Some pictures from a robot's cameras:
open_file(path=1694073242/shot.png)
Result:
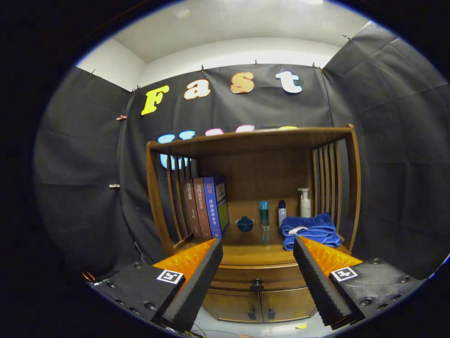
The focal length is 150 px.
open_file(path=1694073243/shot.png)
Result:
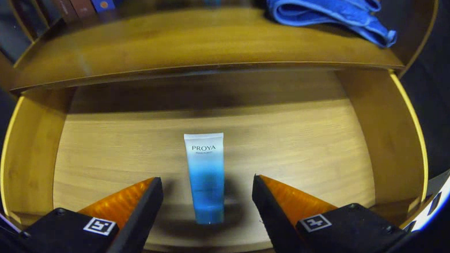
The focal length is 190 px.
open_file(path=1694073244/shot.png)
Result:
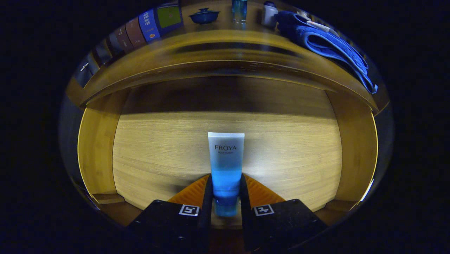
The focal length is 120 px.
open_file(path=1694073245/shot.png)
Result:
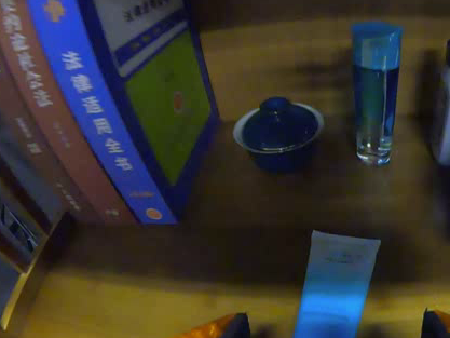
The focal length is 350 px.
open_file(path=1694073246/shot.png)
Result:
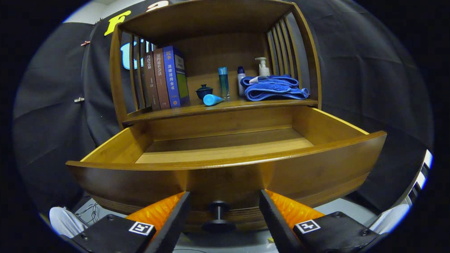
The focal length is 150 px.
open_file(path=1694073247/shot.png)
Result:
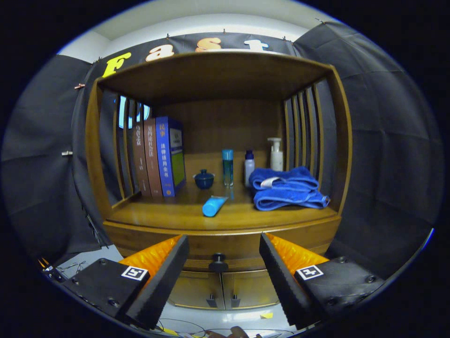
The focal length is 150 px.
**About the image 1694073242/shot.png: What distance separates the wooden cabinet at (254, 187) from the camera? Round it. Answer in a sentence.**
The camera sees the wooden cabinet at (254, 187) at a depth of 67 centimetres.

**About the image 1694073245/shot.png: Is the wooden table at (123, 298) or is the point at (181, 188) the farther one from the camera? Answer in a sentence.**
When the wooden table at (123, 298) and the point at (181, 188) are compared by camera distance, the farther is the point at (181, 188).

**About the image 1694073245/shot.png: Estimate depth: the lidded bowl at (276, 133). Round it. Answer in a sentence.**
The camera sees the lidded bowl at (276, 133) at a depth of 27 centimetres.

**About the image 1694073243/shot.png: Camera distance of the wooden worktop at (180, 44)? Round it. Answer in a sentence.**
Relative to the camera, the wooden worktop at (180, 44) sits at a depth of 15 centimetres.

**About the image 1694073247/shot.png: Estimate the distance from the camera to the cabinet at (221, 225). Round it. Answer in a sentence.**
In camera coordinates, the cabinet at (221, 225) has a depth of 27 centimetres.

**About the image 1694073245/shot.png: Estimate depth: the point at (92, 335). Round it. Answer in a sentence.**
From the lens, the point at (92, 335) is about 22 centimetres away.

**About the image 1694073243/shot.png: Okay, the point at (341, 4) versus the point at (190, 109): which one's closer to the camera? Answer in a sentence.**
Weighing the point at (341, 4) against the point at (190, 109) for camera distance, the nearer is the point at (341, 4).

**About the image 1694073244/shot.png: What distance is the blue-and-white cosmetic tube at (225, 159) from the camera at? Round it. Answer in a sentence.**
The distance between the camera and the blue-and-white cosmetic tube at (225, 159) comes out to 12 centimetres.

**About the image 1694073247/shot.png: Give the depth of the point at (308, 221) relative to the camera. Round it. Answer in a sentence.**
The point at (308, 221) lies at roughly 25 centimetres from the camera.

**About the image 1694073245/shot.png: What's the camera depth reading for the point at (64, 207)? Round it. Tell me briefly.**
The point at (64, 207) is at a depth of 32 centimetres.

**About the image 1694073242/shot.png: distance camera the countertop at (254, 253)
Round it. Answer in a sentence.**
The camera is separated from the countertop at (254, 253) by 39 centimetres.

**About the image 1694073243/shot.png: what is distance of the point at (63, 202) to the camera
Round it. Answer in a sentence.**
The camera is separated from the point at (63, 202) by 18 centimetres.

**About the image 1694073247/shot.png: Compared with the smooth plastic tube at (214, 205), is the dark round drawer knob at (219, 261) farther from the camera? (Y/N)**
N

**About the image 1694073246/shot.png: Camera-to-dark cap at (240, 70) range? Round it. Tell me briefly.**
The dark cap at (240, 70) sits 53 centimetres from the camera.

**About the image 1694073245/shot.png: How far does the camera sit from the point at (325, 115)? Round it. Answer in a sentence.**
From the lens, the point at (325, 115) is about 37 centimetres away.

